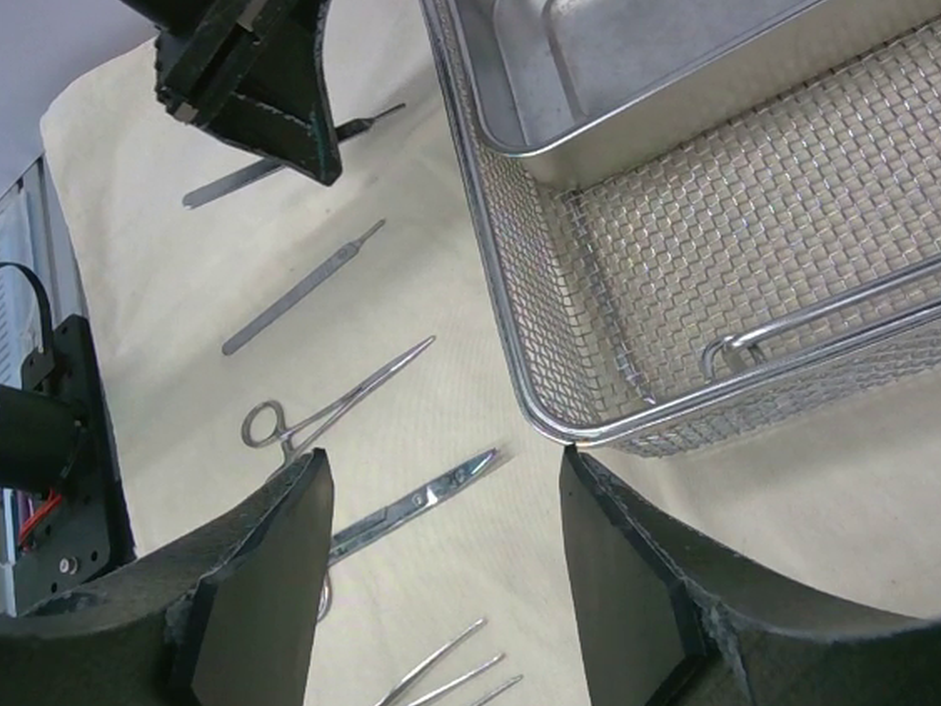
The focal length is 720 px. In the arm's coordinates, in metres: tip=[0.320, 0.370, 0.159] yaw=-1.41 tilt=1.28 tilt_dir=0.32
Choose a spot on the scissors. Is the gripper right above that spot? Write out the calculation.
Scissors: pixel (339, 408)
Going straight down, the gripper lands at: (639, 548)
Gap right in the picture ≈ -0.146 m
Gap up in the picture ≈ 0.080 m
Picture right, in the arm's axes = (cos(yaw), sin(yaw)) = (cos(-1.41), sin(-1.41)) = (0.160, -0.987)
Picture up, in the arm's axes = (-sin(yaw), cos(yaw)) = (0.987, 0.160)
Move = gap right * picture right + gap up * picture up = -0.146 * (0.160, -0.987) + 0.080 * (0.987, 0.160) = (0.056, 0.157) m
Goal = tip + move = (0.320, 0.370) + (0.056, 0.157) = (0.376, 0.527) m
Distance to move = sqrt(0.056^2 + 0.157^2) = 0.167 m
Lined up (within 0.02 m)? 0.167 >= 0.02, so no
